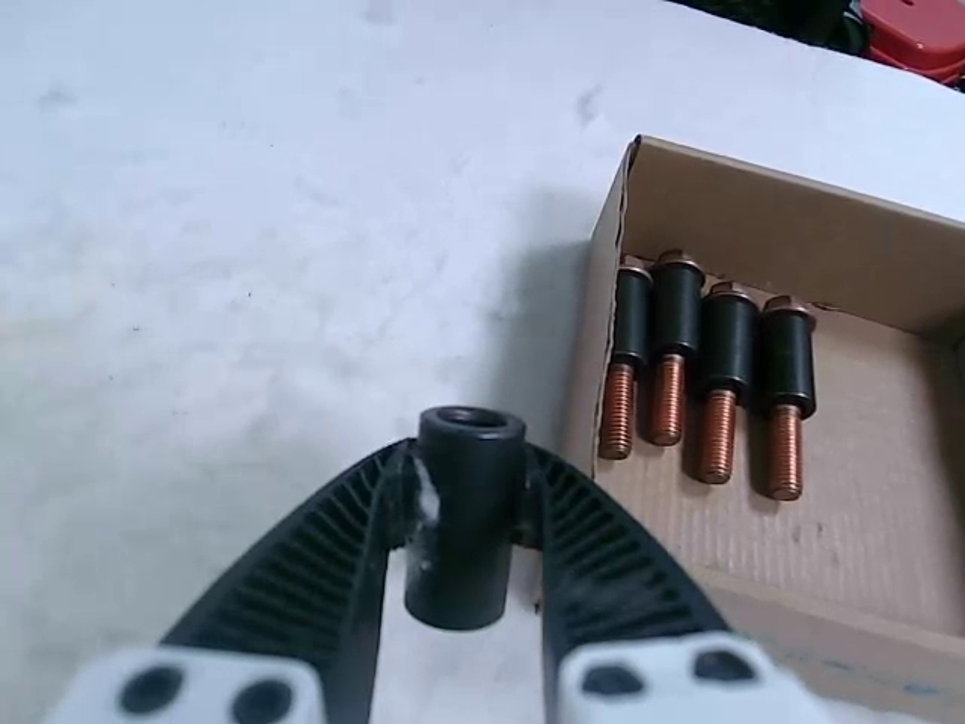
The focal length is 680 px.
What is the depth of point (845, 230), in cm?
23.8
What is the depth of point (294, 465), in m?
0.20
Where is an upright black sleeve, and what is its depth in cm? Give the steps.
Position in the image: (460, 551)
Edges: (443, 627), (479, 407)
Size in pixels = √((479 − 443)² + (627 − 407)²) = 223 px
True size ≈ 4.1 cm
Distance = focal length × true size / size in pixels = 680 × 4.1 / 223 = 12.5 cm
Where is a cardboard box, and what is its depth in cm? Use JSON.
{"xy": [784, 204], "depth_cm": 23.5}
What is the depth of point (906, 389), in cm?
24.8
